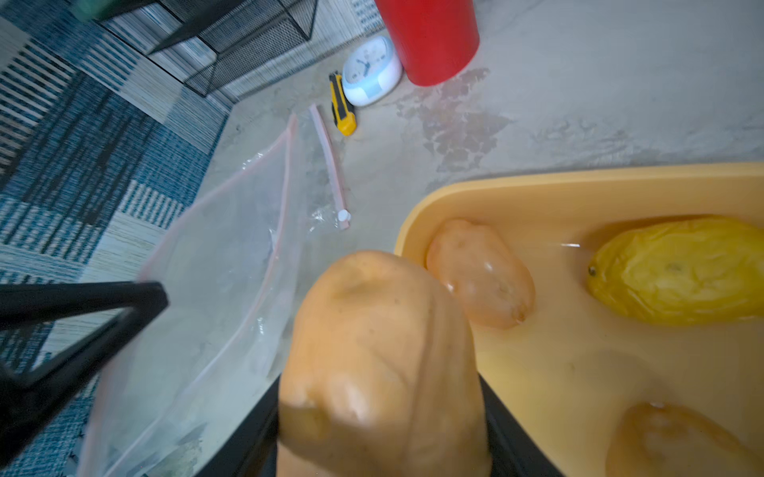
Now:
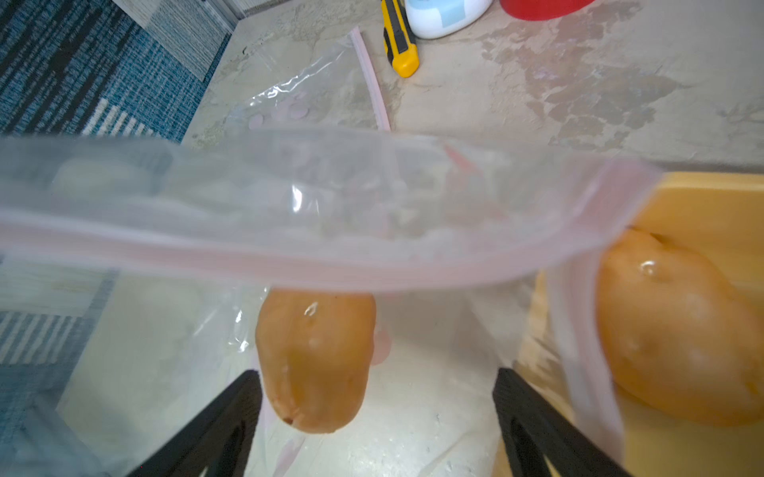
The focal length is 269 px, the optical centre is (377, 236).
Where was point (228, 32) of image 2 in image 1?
[226, 114]
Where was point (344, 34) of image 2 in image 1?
[306, 109]
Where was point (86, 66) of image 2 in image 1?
[121, 158]
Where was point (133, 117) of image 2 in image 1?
[155, 190]
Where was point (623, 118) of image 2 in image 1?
[479, 147]
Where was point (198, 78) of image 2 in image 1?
[204, 152]
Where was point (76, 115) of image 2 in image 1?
[114, 195]
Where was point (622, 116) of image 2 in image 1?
[478, 146]
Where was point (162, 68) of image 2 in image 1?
[177, 150]
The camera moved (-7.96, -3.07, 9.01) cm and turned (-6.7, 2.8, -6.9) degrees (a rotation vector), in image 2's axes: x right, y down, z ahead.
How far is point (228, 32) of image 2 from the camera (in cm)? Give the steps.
In image 1: (226, 114)
Lens distortion: small, but non-square pixels can throw off triangulation
Depth ≈ 58.7 cm
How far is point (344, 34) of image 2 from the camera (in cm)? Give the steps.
In image 1: (306, 109)
Lens distortion: small, but non-square pixels can throw off triangulation
Depth ≈ 40.4 cm
